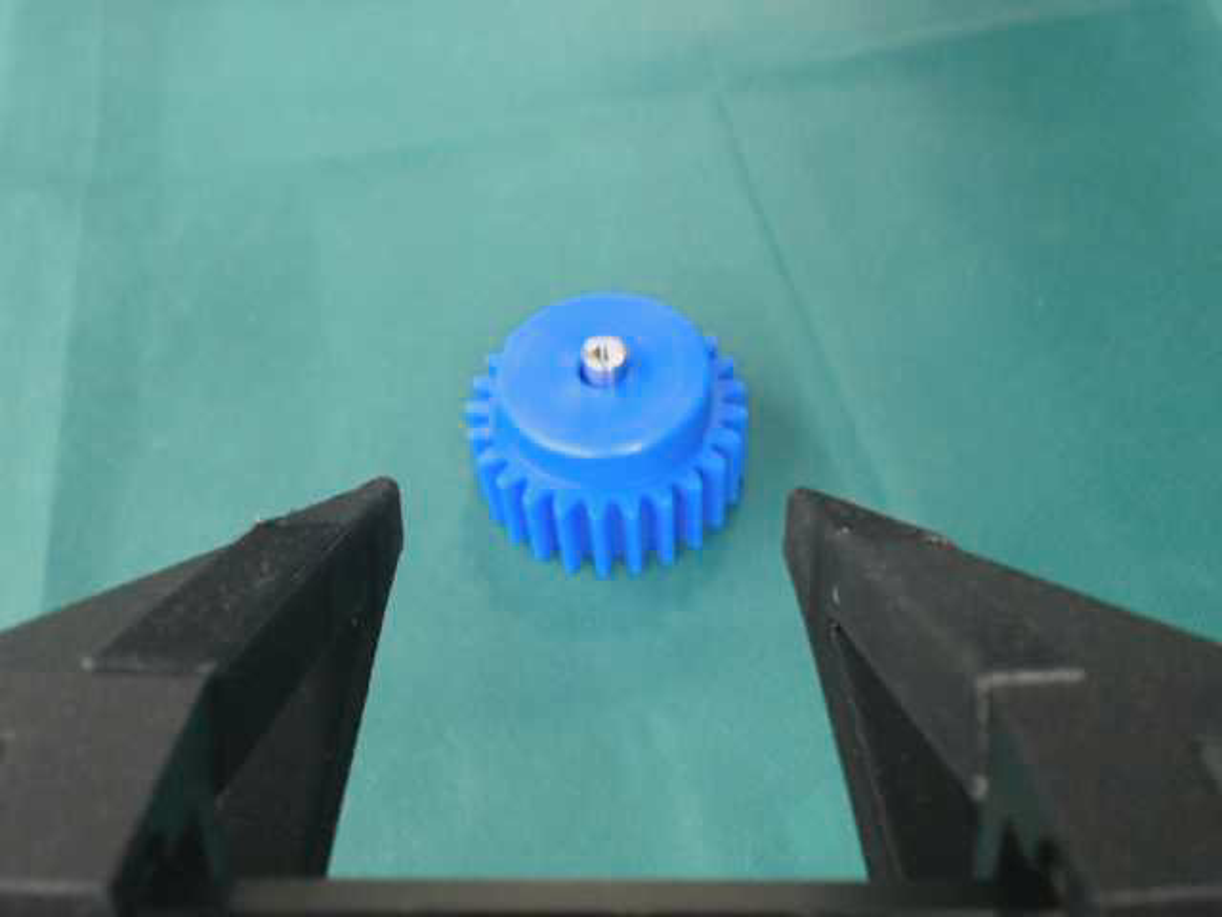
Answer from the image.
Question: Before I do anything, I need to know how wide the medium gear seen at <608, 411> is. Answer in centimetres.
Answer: 8 cm

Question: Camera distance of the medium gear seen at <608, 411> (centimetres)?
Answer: 33 cm

